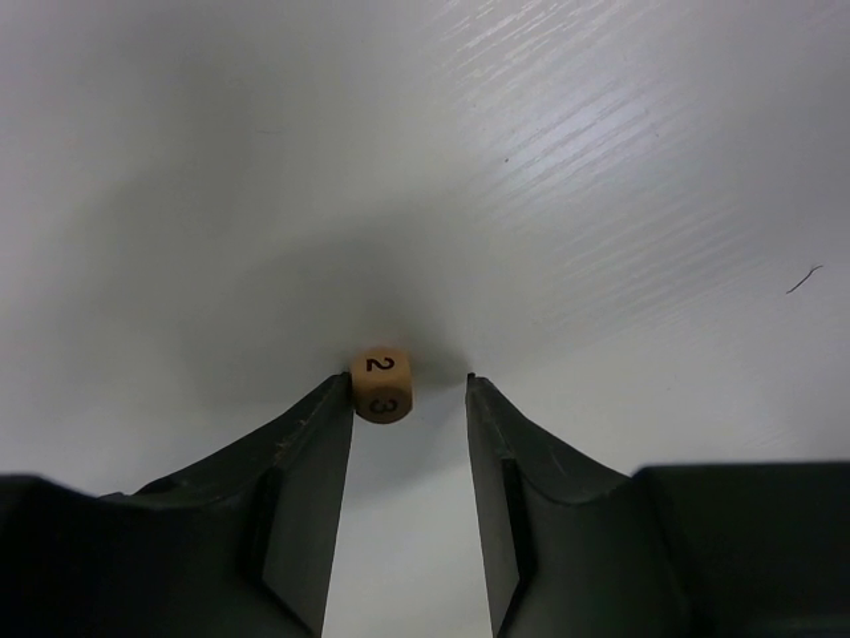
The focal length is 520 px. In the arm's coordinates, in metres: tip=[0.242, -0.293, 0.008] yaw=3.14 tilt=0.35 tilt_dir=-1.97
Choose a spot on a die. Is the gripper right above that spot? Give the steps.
Die: at (381, 379)
Spot straight below the gripper: (406, 384)
Error right in the picture ≈ -0.007 m
Error up in the picture ≈ 0.008 m
Picture right, in the arm's axes = (cos(yaw), sin(yaw)) = (cos(3.14), sin(3.14)) = (-1.000, 0.002)
Picture up, in the arm's axes = (-sin(yaw), cos(yaw)) = (-0.002, -1.000)
Move = error right · picture right + error up · picture up = -0.007 · (-1.000, 0.002) + 0.008 · (-0.002, -1.000) = (0.007, -0.008) m
New position = tip + move = (0.242, -0.293) + (0.007, -0.008) = (0.249, -0.301) m
Distance to move = √(0.007² + (-0.008)²) = 0.011 m
Lined up (within 0.02 m)? 0.011 < 0.02, so yes
